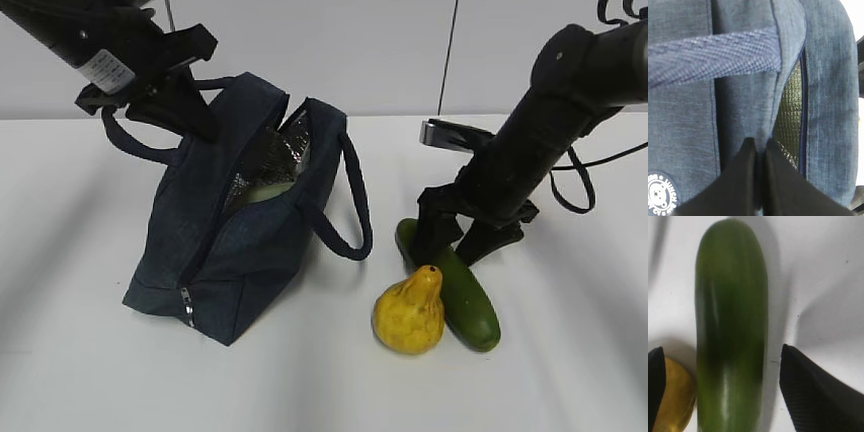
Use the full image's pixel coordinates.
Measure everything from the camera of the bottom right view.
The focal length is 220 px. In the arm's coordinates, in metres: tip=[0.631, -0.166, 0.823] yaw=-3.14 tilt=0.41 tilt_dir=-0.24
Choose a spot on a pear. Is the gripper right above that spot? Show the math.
Pear: pixel (676, 396)
Where the gripper would land: (722, 362)
Error right in the image: about -0.033 m
Error up in the image: about -0.033 m
Image right, in the arm's axes = (cos(yaw), sin(yaw)) = (cos(-3.14), sin(-3.14)) = (-1.000, -0.002)
Image up, in the arm's axes = (-sin(yaw), cos(yaw)) = (0.002, -1.000)
Move = error right * image right + error up * image up = -0.033 * (-1.000, -0.002) + (-0.033) * (0.002, -1.000) = (0.033, 0.033) m
Goal = tip + move = (0.631, -0.166) + (0.033, 0.033) = (0.664, -0.133) m
Length of the move = sqrt(0.033^2 + 0.033^2) = 0.047 m
Lined up (within 0.02 m)? 0.047 >= 0.02, so no
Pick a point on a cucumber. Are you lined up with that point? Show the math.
Cucumber: pixel (732, 319)
Where the gripper would land: (722, 362)
Error right in the image: about 0.006 m
Error up in the image: about 0.027 m
Image right, in the arm's axes = (cos(yaw), sin(yaw)) = (cos(-3.14), sin(-3.14)) = (-1.000, -0.002)
Image up, in the arm's axes = (-sin(yaw), cos(yaw)) = (0.002, -1.000)
Move = error right * image right + error up * image up = 0.006 * (-1.000, -0.002) + 0.027 * (0.002, -1.000) = (-0.006, -0.027) m
Goal = tip + move = (0.631, -0.166) + (-0.006, -0.027) = (0.625, -0.193) m
Length of the move = sqrt((-0.006)^2 + (-0.027)^2) = 0.028 m
Lined up (within 0.02 m)? 0.028 >= 0.02, so no
